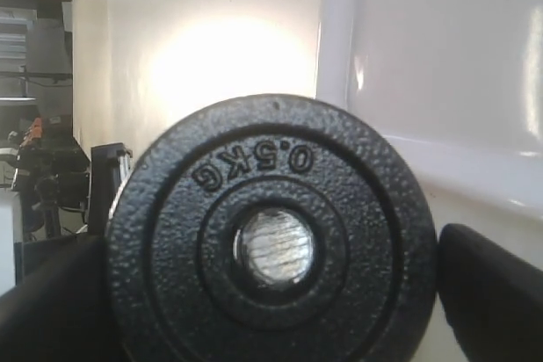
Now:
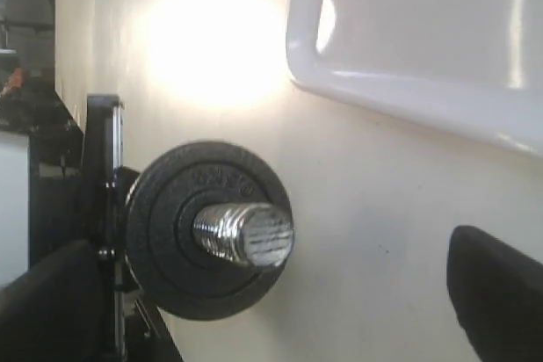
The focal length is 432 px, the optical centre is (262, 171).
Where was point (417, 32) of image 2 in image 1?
[486, 99]
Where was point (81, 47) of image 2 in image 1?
[100, 96]
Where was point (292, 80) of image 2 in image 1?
hidden
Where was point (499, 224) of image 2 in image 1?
out of view
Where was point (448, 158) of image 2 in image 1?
[540, 246]
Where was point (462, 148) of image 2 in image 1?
out of view
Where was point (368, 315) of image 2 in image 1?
out of view
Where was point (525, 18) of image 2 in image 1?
out of view
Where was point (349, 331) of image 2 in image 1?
out of view
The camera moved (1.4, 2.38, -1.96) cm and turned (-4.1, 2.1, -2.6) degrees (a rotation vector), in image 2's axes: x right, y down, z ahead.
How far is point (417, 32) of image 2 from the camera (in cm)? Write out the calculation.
Same point in image 1: (486, 99)
Lens distortion: small
With the camera's turn undone = (486, 99) rotated by (4.1, -2.1, 2.6) degrees = (473, 78)
Shift in x = 473 - 417 = 56 px
Pixels from centre = 473 - 262 = 211 px
Depth = (focal length × move right - pixels from centre × move ahead) / shift = (432 × 1.4 - 211 × (-1.96)) / 56 = (604.8 - (-413.56)) / 56 = 1018.36 / 56 = 18.2 cm
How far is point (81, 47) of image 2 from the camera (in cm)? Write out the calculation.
Same point in image 1: (100, 96)
Lens distortion: small
With the camera's turn undone = (100, 96) rotated by (4.1, -2.1, 2.6) degrees = (83, 54)
Shift in y = 54 - 47 = 7 px, too small to triangulate
Depth by eye ≈ 115.2 cm
